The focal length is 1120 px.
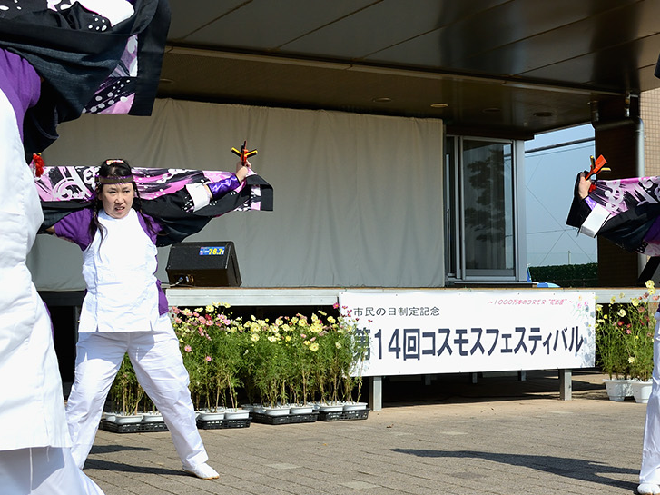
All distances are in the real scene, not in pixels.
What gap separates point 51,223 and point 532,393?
8.53 metres

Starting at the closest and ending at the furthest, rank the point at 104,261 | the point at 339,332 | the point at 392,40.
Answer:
the point at 104,261, the point at 339,332, the point at 392,40

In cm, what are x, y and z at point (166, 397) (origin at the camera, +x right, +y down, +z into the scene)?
(-109, 101, 773)

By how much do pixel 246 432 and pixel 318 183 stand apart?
33.2 feet

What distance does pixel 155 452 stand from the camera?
9.65m

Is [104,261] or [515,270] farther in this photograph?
[515,270]

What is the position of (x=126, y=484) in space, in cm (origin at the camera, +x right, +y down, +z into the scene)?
(-138, 162, 787)

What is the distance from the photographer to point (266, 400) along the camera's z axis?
39.9ft

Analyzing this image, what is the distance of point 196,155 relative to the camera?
64.0 feet

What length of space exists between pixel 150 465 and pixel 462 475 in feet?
8.19

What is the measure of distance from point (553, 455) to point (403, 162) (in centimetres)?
1299

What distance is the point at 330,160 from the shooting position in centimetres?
2092

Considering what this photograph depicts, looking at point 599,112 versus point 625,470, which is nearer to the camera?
point 625,470

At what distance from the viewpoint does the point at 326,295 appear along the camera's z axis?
523 inches

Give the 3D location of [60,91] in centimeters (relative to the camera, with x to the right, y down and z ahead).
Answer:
(-72, -42, 307)

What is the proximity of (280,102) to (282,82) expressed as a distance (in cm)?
185

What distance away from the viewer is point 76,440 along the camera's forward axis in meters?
7.35

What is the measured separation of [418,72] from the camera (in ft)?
57.4

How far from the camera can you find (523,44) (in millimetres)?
15538

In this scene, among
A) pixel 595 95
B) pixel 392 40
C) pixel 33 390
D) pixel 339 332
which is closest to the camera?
pixel 33 390

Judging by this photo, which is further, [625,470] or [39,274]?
[39,274]

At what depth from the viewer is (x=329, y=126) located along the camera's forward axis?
2096cm

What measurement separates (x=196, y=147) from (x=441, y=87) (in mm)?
4349
